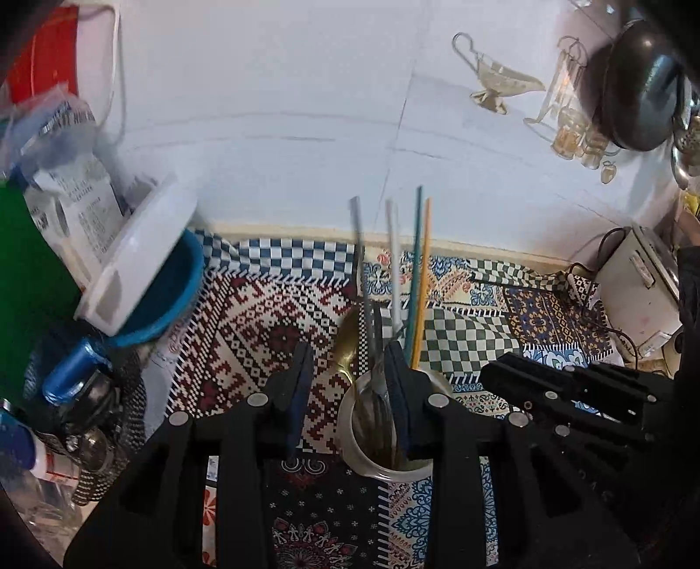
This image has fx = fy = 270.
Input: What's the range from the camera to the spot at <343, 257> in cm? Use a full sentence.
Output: The spot at <343, 257> has a depth from the camera of 36.5 cm.
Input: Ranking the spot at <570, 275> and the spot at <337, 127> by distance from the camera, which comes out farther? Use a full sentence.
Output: Of the spot at <570, 275> and the spot at <337, 127>, the more distant from the viewpoint is the spot at <570, 275>.
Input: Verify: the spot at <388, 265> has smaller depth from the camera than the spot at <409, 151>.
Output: nope
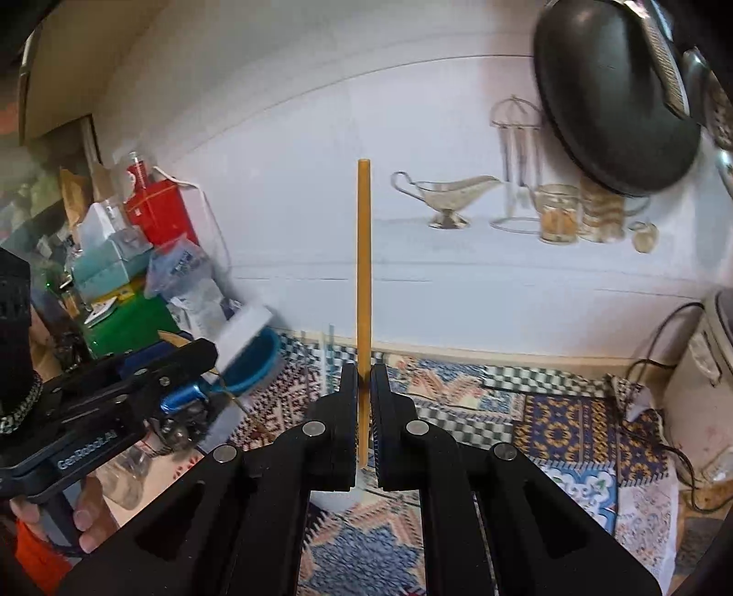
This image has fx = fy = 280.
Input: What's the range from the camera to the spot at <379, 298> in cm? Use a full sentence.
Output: The spot at <379, 298> has a depth from the camera of 45.0 cm.
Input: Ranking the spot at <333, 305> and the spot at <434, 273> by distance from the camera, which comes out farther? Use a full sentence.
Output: Of the spot at <333, 305> and the spot at <434, 273>, the more distant from the viewpoint is the spot at <333, 305>.
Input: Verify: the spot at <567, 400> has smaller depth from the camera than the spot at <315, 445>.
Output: nope
